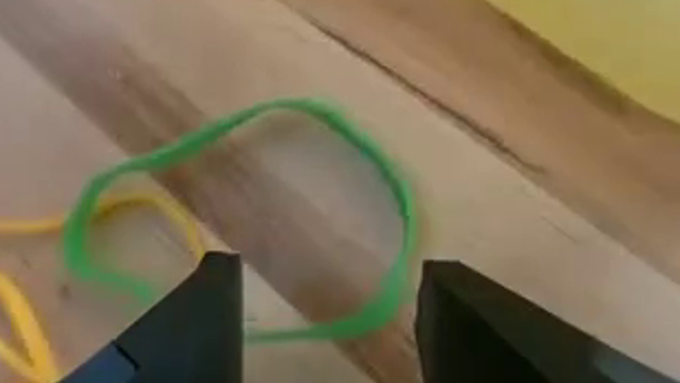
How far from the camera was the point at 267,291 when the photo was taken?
133 mm

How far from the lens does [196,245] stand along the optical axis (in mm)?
138

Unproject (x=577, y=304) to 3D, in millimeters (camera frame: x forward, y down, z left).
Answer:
(121, 18, -38)

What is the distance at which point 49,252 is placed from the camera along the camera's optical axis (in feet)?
0.478

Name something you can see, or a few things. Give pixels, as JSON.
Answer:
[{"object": "green band", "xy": [258, 208]}]

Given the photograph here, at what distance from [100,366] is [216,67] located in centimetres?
8.6

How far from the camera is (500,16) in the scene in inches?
5.14

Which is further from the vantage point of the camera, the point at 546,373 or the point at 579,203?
the point at 579,203

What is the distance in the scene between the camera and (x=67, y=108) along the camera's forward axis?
0.493 ft

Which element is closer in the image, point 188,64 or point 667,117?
point 667,117

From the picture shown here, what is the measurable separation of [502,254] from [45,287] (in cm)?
9.2

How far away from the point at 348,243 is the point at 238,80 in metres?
0.040

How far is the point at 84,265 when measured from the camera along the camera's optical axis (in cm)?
14.3

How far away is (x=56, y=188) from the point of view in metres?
0.148

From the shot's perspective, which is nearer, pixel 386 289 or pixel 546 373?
pixel 546 373

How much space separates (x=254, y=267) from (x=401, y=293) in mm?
28

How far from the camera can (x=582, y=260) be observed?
0.398 feet

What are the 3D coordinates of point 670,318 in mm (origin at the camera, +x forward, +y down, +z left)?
(117, 20, -51)
